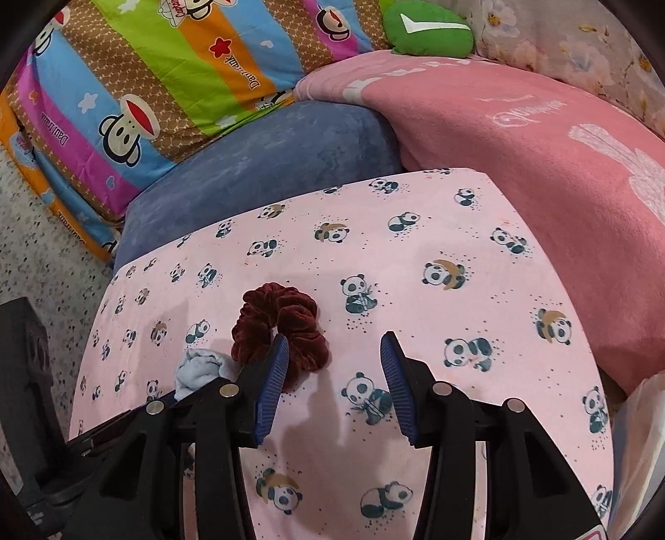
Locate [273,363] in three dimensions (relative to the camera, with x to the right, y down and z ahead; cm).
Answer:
(-2.4, 3.3, 9.7)

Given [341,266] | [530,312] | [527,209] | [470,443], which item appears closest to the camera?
[470,443]

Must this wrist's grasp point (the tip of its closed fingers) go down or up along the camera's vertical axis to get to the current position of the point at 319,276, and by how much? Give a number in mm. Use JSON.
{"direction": "up", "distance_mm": 39}

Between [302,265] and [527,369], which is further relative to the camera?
[302,265]

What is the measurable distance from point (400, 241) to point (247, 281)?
14.7 centimetres

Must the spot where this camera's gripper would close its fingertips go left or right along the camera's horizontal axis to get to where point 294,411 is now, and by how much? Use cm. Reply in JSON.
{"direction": "left", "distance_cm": 2.8}

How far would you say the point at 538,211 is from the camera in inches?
9.81

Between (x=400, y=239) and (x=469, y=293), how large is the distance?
3.08 inches

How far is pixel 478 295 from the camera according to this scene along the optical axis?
17.0cm

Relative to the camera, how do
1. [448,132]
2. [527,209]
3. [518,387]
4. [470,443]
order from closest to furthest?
[470,443]
[518,387]
[527,209]
[448,132]

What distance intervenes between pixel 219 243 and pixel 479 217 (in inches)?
11.53

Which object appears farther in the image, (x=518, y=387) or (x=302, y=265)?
(x=302, y=265)

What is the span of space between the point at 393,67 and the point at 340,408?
788mm

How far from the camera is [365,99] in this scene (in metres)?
0.464

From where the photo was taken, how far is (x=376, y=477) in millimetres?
120

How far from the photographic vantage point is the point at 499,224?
7.96 inches

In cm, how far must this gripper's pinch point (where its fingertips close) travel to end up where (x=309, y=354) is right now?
3.9

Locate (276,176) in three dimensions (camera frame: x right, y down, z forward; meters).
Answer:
(-0.111, -0.199, 0.462)

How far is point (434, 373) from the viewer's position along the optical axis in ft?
0.489

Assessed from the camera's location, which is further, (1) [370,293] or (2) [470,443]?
(1) [370,293]

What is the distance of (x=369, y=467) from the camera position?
125mm

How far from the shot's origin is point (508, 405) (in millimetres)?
64

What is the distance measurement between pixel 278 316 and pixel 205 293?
12.0 centimetres

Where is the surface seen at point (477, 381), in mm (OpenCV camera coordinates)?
(91, 64, 137)

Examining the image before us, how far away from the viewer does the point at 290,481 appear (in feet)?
0.421

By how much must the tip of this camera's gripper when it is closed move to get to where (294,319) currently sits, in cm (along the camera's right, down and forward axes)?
(-2.8, -1.0, 4.2)

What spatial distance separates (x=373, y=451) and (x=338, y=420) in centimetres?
3.1
